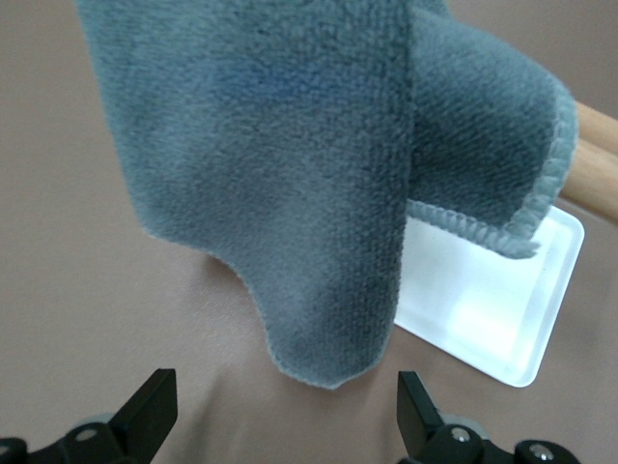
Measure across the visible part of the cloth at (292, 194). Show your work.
Real size ≈ 12.8 cm
Opposite edges: (130, 194), (558, 194)
Size in the image = 558 - 130 = 428 px
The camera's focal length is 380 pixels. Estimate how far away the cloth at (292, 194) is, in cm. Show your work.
Depth = focal length * real size / size in the image = 380 * 12.8 / 428 = 11.4 cm
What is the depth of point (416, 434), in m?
0.12
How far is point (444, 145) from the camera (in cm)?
8.8
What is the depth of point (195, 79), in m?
0.10
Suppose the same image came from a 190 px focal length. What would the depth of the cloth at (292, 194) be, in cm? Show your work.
Depth = focal length * real size / size in the image = 190 * 12.8 / 428 = 5.7 cm
